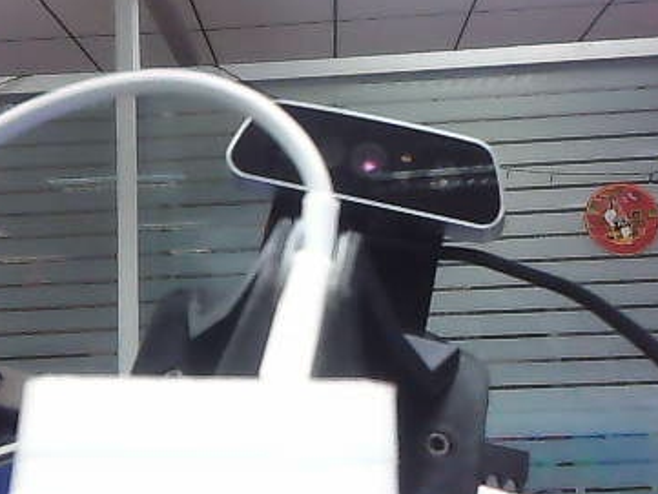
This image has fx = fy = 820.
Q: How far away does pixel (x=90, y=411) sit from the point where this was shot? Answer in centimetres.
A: about 8.5 centimetres
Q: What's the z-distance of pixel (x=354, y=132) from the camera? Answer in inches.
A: about 8.3 inches
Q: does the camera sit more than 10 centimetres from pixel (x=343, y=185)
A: yep
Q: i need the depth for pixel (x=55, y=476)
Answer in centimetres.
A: about 8.2 centimetres
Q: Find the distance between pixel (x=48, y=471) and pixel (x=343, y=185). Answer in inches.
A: about 5.2 inches
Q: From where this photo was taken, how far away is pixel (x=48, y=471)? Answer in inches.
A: about 3.2 inches
